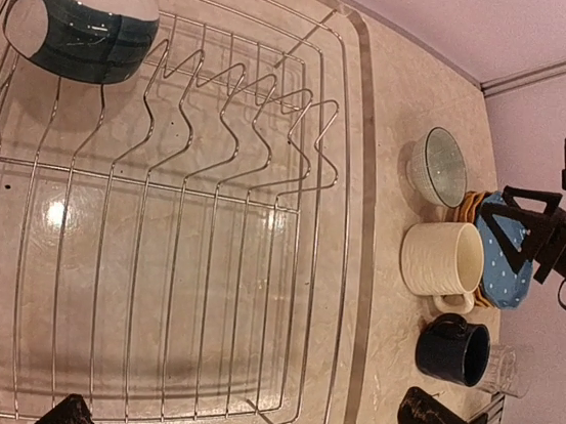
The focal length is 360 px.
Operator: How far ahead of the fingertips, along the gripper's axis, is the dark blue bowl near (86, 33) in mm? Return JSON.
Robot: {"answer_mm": 148}
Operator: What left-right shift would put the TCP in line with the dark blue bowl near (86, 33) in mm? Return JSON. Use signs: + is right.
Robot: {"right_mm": -90}
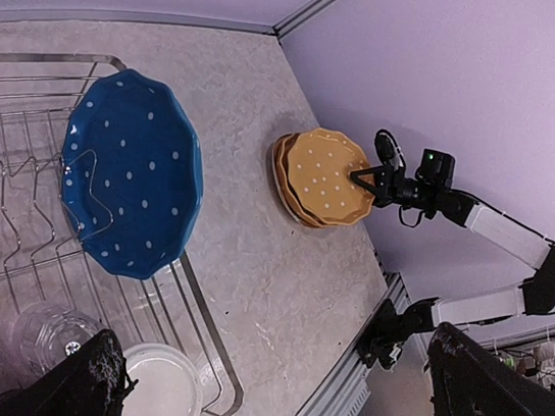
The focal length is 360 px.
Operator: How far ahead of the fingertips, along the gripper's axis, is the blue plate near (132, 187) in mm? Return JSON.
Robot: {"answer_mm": 224}
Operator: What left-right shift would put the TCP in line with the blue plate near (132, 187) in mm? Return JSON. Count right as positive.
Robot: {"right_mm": -131}
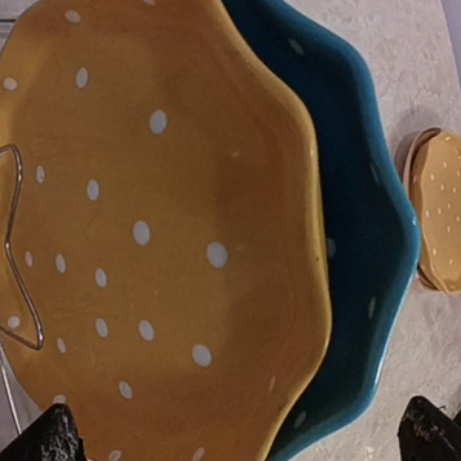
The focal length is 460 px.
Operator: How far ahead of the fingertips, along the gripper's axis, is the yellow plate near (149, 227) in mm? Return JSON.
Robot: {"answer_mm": 69}
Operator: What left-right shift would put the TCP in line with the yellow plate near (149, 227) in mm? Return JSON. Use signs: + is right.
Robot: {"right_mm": -29}
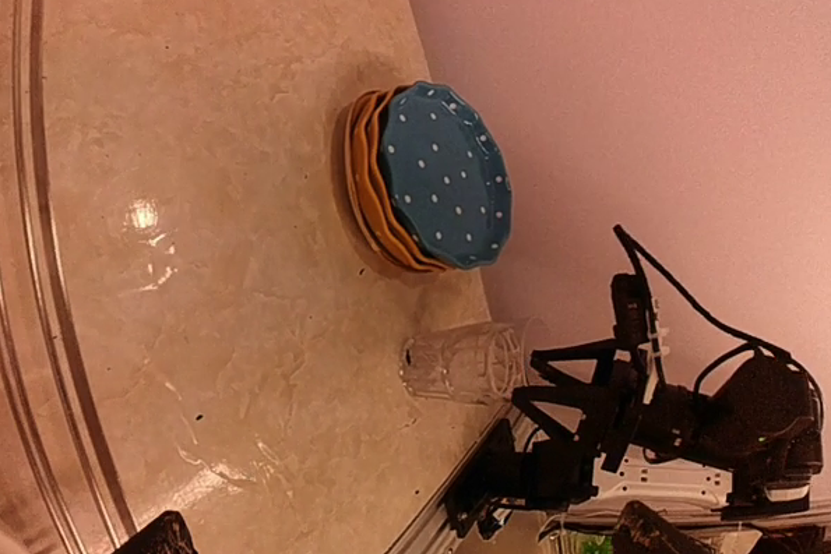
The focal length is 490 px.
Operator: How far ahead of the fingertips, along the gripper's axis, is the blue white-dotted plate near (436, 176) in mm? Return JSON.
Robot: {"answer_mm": 417}
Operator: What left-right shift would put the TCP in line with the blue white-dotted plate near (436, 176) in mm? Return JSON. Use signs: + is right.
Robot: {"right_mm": 41}
